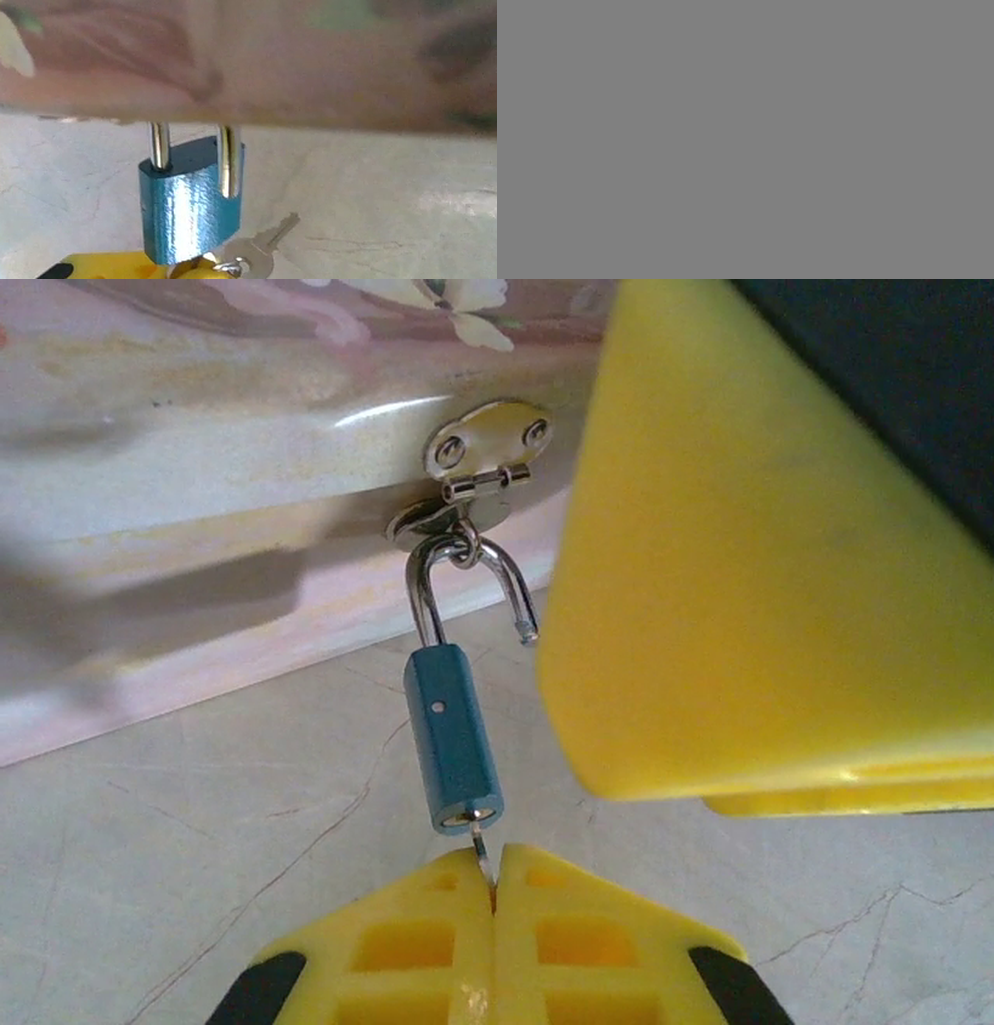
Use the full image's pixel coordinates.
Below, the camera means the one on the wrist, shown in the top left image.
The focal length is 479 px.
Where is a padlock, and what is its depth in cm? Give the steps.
Location: (188, 207)
Endpoints: (187, 260), (193, 140)
Size in pixels = √((193 − 187)² + (260 − 140)²) = 120 px
Actual size ≈ 2.7 cm
Distance = focal length × actual size / size in pixels = 479 × 2.7 / 120 = 10.8 cm
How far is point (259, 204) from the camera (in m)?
0.168
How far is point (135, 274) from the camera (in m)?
0.122
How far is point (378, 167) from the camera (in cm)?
12.9
